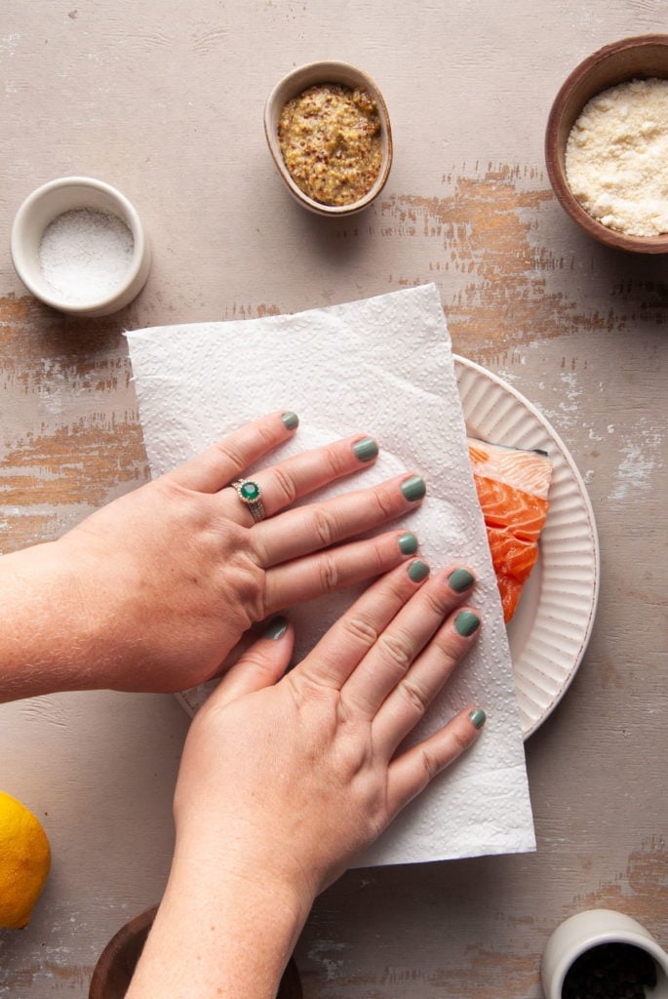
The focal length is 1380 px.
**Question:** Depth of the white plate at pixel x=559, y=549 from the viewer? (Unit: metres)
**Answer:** 0.746 metres

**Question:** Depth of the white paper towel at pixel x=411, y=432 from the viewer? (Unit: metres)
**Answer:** 0.708 metres

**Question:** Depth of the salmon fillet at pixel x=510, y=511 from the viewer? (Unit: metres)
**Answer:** 0.722 metres

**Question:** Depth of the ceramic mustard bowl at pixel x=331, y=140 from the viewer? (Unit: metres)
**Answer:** 0.740 metres

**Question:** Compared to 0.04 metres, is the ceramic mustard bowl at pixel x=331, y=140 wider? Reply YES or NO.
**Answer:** YES

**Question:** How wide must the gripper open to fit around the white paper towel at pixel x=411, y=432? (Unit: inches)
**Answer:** 7.3 inches

